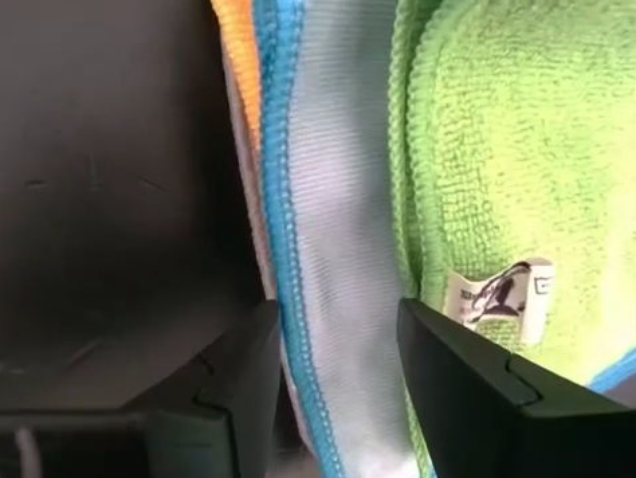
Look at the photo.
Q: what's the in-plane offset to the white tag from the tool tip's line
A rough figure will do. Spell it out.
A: Two inches right; zero inches up.
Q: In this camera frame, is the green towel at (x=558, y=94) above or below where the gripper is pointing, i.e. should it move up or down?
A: Up.
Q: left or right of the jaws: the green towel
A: Right.
